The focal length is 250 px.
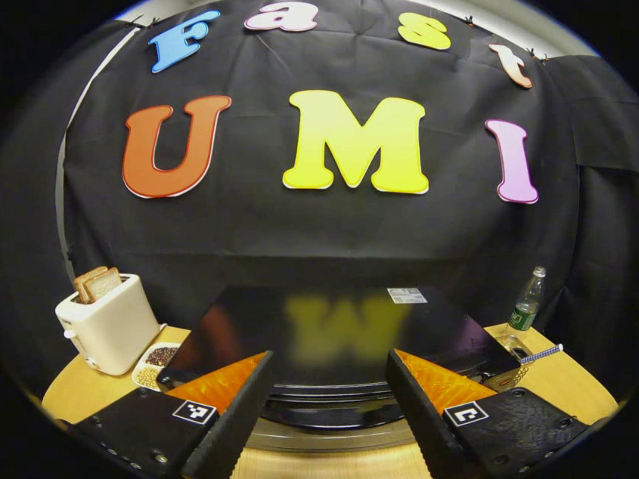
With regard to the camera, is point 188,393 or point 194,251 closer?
point 188,393

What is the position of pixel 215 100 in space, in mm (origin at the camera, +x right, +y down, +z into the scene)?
(-252, -375, 441)

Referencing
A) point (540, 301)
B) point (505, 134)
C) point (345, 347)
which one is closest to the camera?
point (345, 347)

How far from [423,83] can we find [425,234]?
0.452 m

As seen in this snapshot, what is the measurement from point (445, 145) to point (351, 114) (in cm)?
23.3

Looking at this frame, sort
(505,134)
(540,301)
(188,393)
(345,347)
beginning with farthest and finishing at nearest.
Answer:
(505,134), (540,301), (345,347), (188,393)

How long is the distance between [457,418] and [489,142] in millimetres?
677

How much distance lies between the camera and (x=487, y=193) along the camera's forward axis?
481 mm

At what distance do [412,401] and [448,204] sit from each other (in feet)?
1.661

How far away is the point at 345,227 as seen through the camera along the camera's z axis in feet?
1.609

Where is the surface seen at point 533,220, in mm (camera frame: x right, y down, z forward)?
(598, -72, 480)

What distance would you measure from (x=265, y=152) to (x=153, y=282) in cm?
43.6

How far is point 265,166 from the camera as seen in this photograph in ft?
1.548

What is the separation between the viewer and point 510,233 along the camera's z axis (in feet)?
1.600

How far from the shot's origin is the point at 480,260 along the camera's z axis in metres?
0.498

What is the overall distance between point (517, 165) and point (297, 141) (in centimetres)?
56.6

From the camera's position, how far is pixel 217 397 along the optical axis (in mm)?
78

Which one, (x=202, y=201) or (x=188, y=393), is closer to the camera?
(x=188, y=393)

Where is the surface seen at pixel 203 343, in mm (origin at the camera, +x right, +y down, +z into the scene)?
(-108, 104, 182)

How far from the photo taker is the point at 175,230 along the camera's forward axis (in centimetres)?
47.7

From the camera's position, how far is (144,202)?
462 mm

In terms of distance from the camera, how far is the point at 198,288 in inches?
19.59
